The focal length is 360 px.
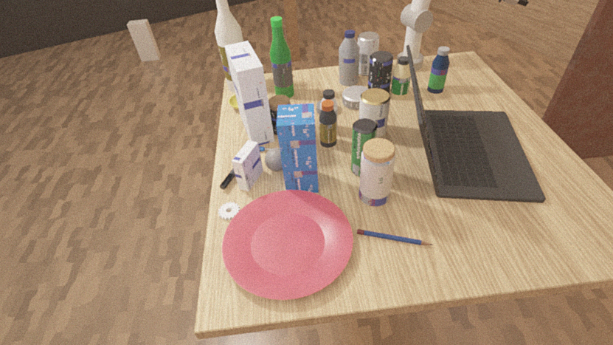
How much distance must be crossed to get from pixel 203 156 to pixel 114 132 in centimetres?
73.5

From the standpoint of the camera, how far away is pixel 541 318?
4.492ft

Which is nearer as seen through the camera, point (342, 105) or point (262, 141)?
point (262, 141)

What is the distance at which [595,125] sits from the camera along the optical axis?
180.6cm

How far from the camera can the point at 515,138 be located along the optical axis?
883mm

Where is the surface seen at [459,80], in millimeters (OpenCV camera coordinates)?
(476, -284, 1112)

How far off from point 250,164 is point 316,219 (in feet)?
0.64

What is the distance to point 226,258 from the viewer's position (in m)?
0.68

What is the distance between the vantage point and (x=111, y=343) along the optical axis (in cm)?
139.6

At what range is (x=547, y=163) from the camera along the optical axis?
32.69 inches

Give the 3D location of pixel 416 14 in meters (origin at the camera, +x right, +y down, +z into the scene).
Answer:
(0.322, -0.463, 1.052)

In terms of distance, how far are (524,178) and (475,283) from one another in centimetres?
30.1

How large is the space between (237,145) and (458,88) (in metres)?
0.68

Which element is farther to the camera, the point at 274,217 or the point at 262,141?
the point at 262,141

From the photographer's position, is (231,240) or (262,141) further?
(262,141)

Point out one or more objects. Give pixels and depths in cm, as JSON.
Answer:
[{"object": "bottle", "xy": [327, 124], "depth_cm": 86.8}, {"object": "box", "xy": [298, 146], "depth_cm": 71.3}, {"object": "can", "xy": [366, 49], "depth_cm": 110.2}]

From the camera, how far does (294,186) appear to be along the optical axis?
2.598ft

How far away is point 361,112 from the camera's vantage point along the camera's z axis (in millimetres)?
901
